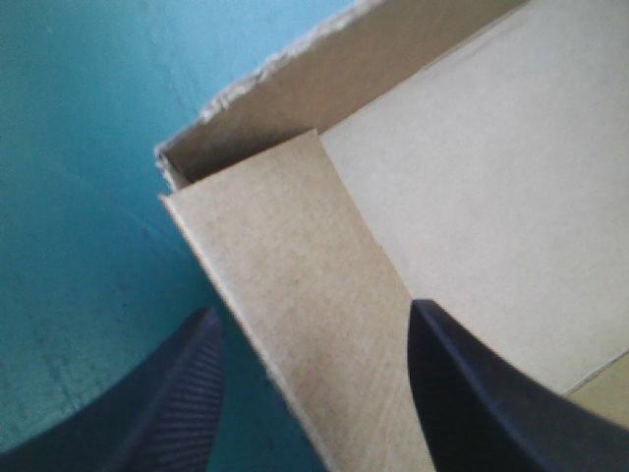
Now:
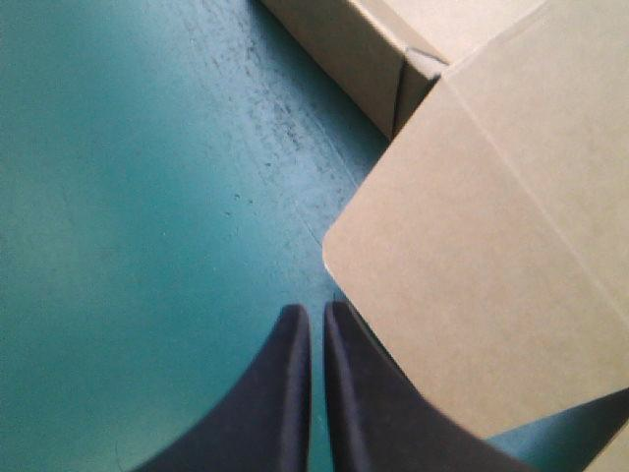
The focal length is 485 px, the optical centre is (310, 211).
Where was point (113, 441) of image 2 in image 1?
out of view
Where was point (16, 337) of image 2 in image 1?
out of view
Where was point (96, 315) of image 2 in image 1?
out of view
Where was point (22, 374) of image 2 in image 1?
out of view
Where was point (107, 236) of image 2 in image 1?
out of view
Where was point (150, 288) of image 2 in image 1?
out of view
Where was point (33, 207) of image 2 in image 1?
out of view
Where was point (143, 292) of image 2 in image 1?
out of view
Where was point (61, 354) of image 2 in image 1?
out of view
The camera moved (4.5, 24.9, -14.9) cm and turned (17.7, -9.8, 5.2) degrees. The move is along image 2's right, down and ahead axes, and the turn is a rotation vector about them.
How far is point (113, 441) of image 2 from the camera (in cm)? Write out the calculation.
Match in image 1: out of view, so can't triangulate
Estimated depth ≈ 27.9 cm
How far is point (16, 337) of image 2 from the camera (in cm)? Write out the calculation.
Match in image 1: out of view, so can't triangulate
Estimated depth ≈ 30.6 cm
